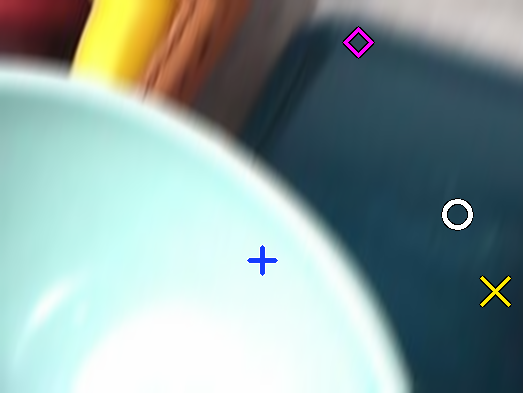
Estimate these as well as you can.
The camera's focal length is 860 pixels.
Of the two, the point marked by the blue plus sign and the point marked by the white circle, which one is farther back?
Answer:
The point marked by the white circle
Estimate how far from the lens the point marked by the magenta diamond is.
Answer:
16.8 inches
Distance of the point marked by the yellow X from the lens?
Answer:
14.1 inches
